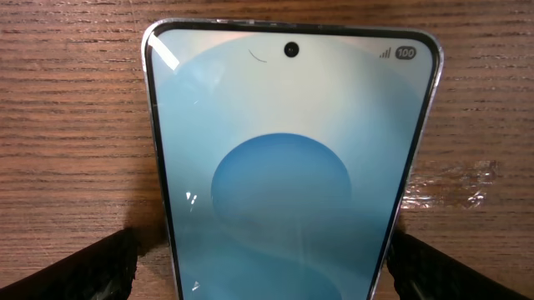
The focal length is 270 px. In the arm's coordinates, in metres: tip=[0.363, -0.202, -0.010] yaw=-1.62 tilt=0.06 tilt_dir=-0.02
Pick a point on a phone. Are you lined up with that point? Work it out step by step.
Phone: pixel (289, 102)
Spot straight below the gripper: (264, 246)
Gap right in the image ≈ 0.006 m
Gap up in the image ≈ 0.052 m
Image right, in the arm's axes = (cos(yaw), sin(yaw)) = (cos(-1.62), sin(-1.62)) = (-0.049, -0.999)
Image up, in the arm's axes = (-sin(yaw), cos(yaw)) = (0.999, -0.049)
Move = gap right · image right + gap up · image up = 0.006 · (-0.049, -0.999) + 0.052 · (0.999, -0.049) = (0.052, -0.009) m
Goal = tip + move = (0.363, -0.202) + (0.052, -0.009) = (0.415, -0.211) m
Distance to move = √(0.052² + (-0.009)²) = 0.053 m
Lined up (within 0.02 m)? 0.053 ≥ 0.02, so no
